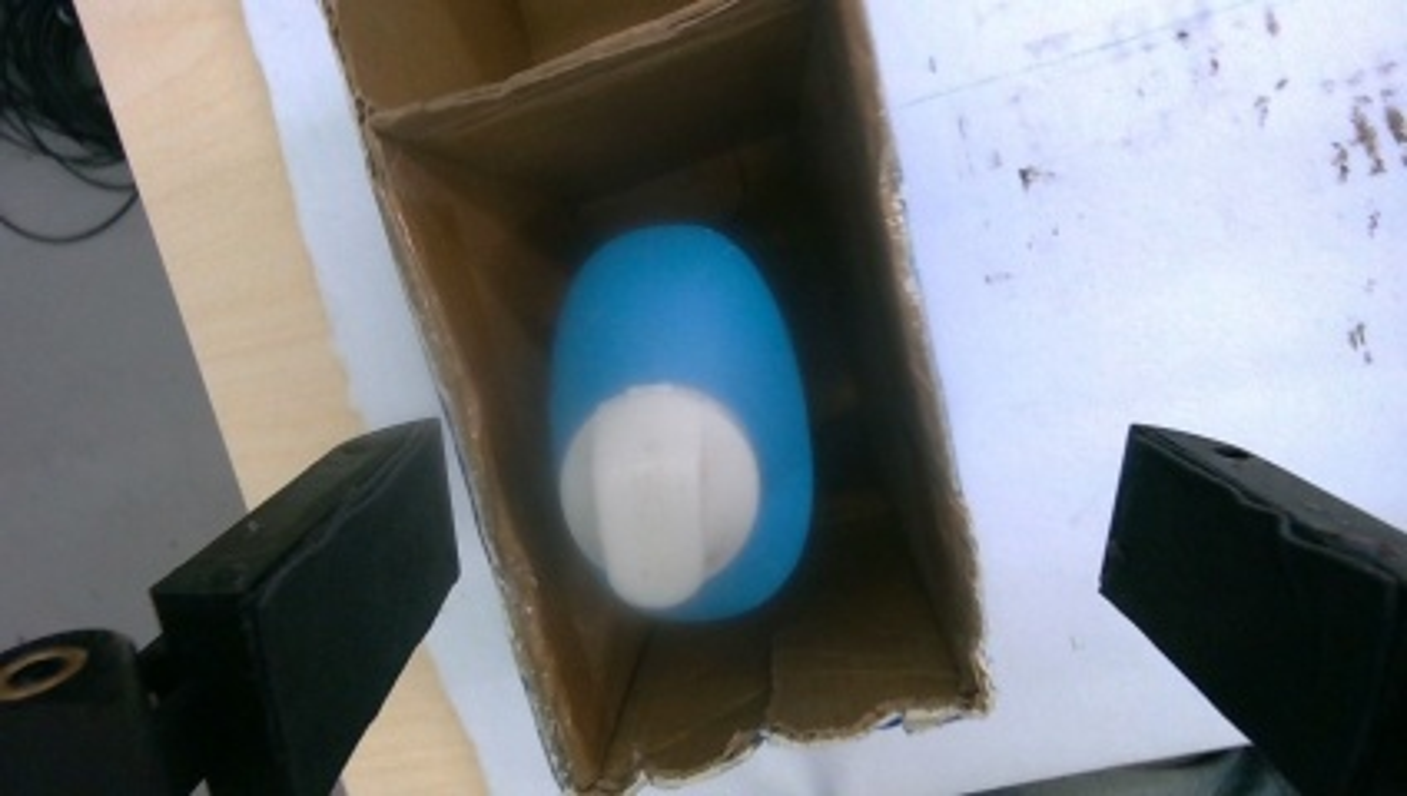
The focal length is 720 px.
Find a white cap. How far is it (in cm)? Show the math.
Pixel: (658, 492)
Opposite edges: (590, 419), (731, 560)
Apparent size = sqrt((731 - 590)**2 + (560 - 419)**2) = 199 px
Real size ~ 3.1 cm
Depth = focal length * real size / apparent size = 720 * 3.1 / 199 = 11.2 cm
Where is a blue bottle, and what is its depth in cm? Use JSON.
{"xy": [685, 399], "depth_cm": 11.7}
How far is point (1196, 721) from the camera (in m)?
0.308
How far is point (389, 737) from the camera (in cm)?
35.2
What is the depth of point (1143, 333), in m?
0.289
